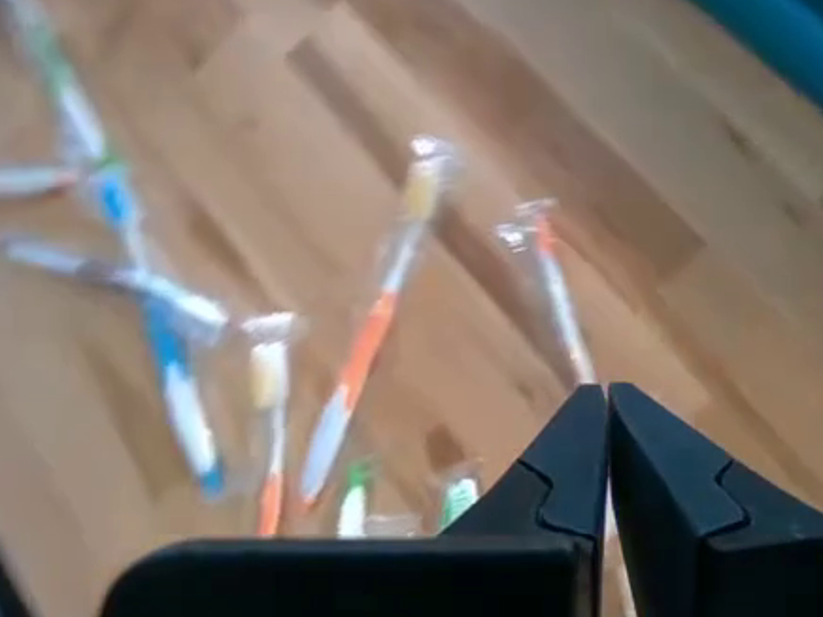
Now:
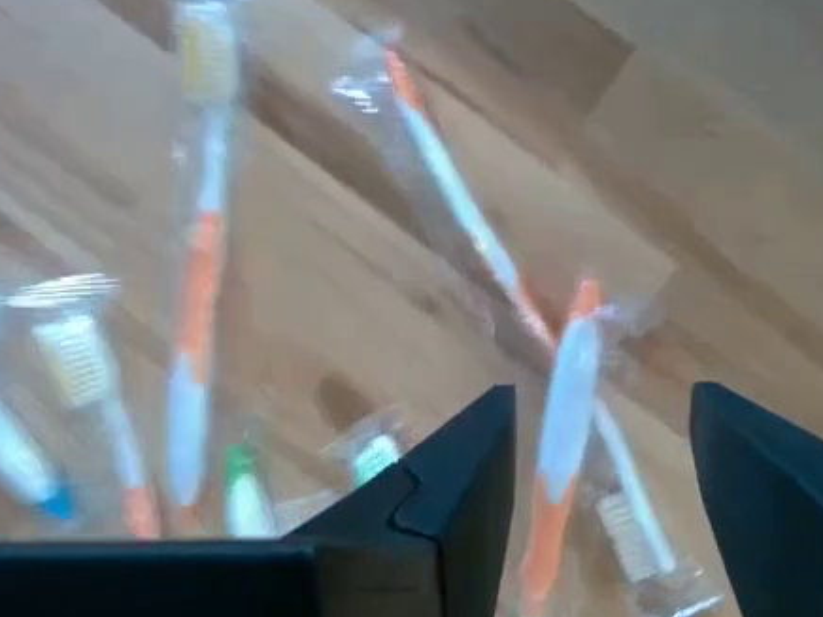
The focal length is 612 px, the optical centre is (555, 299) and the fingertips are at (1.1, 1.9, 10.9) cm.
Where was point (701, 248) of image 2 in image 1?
[728, 386]
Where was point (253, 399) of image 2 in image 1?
[381, 432]
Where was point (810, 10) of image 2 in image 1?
out of view
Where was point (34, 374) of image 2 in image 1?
[228, 380]
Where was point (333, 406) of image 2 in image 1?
[435, 451]
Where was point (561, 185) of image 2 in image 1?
[639, 324]
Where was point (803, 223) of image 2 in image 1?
[806, 386]
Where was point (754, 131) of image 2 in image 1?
[782, 316]
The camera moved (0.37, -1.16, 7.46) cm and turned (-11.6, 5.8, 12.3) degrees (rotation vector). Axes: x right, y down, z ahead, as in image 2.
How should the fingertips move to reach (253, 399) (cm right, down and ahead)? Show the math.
Same point in image 1: (381, 432)
Lens distortion: small
Corrected for the turn = (381, 432) rotated by (11.6, -5.8, -12.3) degrees = (338, 350)
Disparity in x = 338 - 253 = 85 px
Pixels from centre = 338 - 555 = -217 px
Depth = (focal length · move right - pixels from centre · move ahead) / disparity = (612 · 0.37 - (-217) · 7.46) / 85 = (226.44 - (-1618.82)) / 85 = 1845.26 / 85 = 21.7 cm
Right of the camera = (x - centre x) · depth / focal length = (253 - 555) · 21.7 / 612 = -10.7 cm
Down from the camera = (y - centre y) · depth / focal length = (399 - 299) · 21.7 / 612 = 3.5 cm
From the fingertips = (right, down, depth) - fingertips = (-10.7, 3.5, 21.7) - (1.1, 1.9, 10.9) = (-11.8, 1.6, 10.8) cm
Would closing now pinch that exact spot? no
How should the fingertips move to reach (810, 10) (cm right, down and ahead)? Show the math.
Same point in image 1: out of view, so can't triangulate
Depth by eye ≈ 16.9 cm
Right of the camera = (x - centre x) · depth / focal length = (810 - 555) · 16.9 / 612 = 7.0 cm
Down from the camera = (y - centre y) · depth / focal length = (10 - 299) · 16.9 / 612 = -8.0 cm
From the fingertips = (right, down, depth) - fingertips = (7.0, -8.0, 16.9) - (1.1, 1.9, 10.9) = (5.9, -9.9, 6.0) cm
Would closing now pinch that exact spot? no
